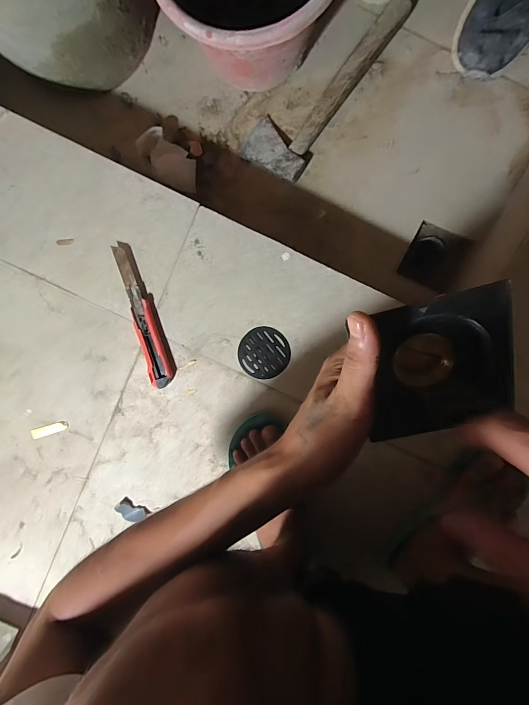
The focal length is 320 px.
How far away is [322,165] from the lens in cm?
55.4

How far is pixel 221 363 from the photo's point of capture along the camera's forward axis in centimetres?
48.6

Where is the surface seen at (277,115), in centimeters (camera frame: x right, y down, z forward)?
(2.2, -40.5, 54.7)

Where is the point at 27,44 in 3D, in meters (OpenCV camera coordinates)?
(-0.331, -0.431, 0.447)

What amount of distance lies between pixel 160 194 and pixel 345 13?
1.407ft

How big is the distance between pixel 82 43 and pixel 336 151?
40.8cm

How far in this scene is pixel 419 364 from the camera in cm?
23.7

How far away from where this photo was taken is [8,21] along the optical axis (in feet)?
1.342

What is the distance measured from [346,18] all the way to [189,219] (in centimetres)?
43.1

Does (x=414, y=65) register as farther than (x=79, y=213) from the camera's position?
Yes

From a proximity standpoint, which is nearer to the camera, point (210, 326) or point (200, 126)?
point (210, 326)

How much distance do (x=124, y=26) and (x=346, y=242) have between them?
0.471 metres

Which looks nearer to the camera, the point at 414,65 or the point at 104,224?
the point at 104,224

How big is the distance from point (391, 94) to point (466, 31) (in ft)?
0.401

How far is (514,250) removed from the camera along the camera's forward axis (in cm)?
45.6

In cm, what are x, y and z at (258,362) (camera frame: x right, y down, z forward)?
(-0.9, 1.5, 48.2)

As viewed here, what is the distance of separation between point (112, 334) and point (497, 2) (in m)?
0.737

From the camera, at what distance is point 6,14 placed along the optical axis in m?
0.400

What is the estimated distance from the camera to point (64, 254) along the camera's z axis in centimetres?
47.4

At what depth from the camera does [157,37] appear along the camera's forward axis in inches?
21.41

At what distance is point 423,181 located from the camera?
1.803 ft
